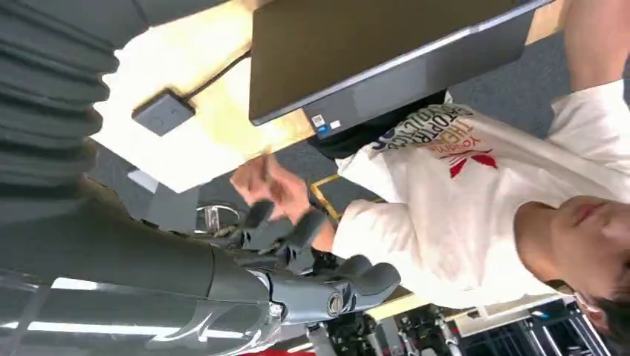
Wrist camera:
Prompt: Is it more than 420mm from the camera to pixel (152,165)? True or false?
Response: True

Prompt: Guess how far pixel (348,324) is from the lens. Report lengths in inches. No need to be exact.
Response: About 69in

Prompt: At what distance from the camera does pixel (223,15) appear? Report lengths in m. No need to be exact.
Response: About 0.37m

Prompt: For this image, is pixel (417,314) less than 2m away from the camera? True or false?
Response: False

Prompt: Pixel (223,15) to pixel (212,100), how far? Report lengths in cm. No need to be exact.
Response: About 13cm

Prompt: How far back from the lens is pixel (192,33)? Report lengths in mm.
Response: About 379mm

